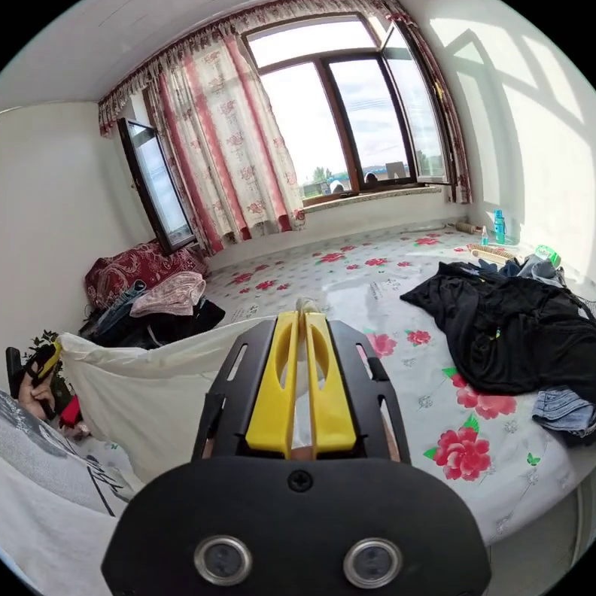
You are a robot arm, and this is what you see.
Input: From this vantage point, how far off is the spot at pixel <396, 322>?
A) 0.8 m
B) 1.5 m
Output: A
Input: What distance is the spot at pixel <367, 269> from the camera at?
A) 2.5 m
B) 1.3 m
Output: B
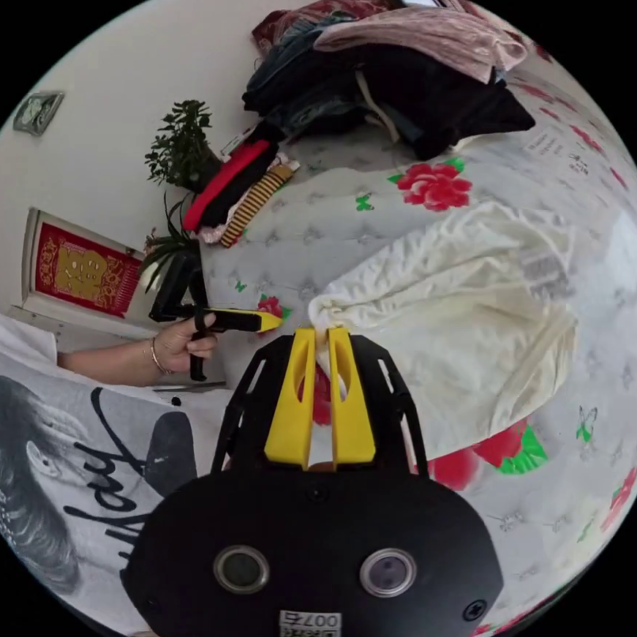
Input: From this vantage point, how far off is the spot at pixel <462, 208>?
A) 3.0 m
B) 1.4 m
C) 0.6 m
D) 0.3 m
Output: D
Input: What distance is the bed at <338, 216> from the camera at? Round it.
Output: 0.4 m
